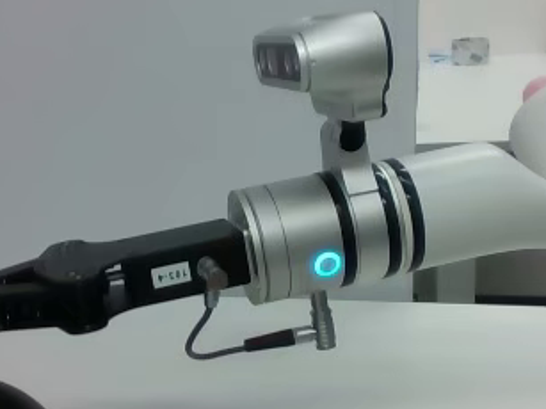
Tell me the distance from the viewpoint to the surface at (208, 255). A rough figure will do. about 19 inches
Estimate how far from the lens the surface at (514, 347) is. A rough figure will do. about 29 inches
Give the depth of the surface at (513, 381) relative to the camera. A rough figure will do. about 27 inches
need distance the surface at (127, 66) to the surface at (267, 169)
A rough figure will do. about 5 inches
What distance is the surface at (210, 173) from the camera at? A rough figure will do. about 34 inches
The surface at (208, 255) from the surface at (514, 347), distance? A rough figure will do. about 13 inches
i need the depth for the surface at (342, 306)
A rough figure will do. about 33 inches
